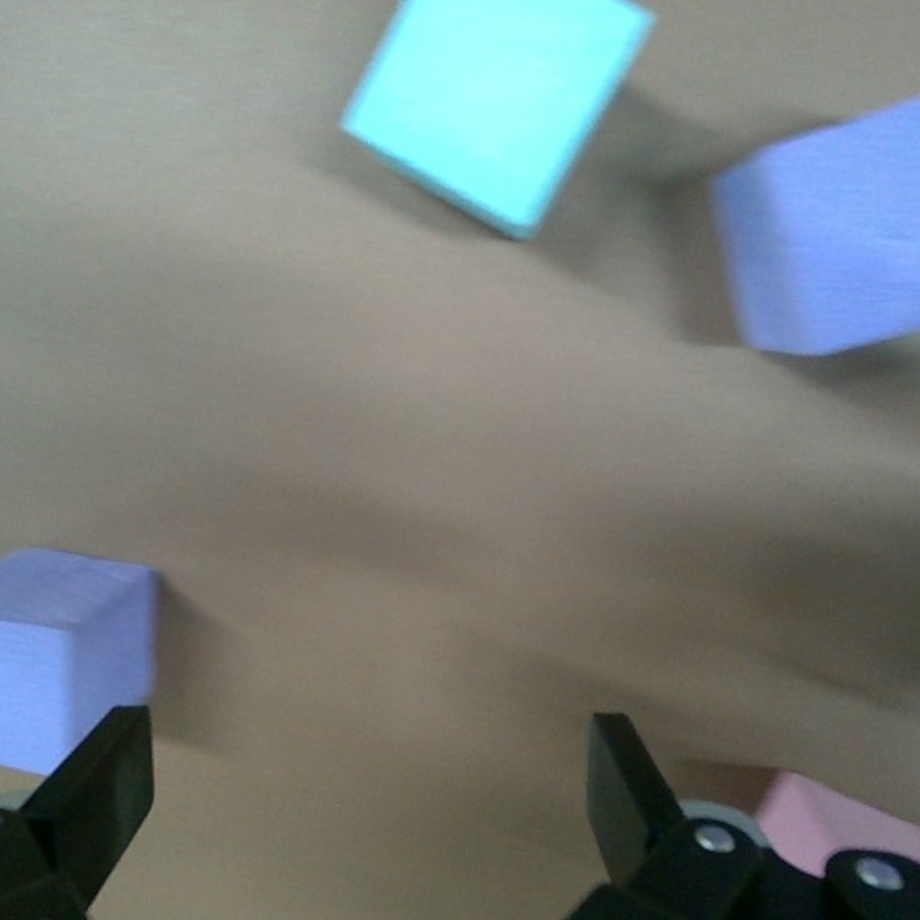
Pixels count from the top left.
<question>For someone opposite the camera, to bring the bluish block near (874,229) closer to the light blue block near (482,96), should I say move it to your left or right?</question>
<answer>Right</answer>
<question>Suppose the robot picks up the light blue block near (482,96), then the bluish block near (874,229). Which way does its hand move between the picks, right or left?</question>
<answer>Right</answer>
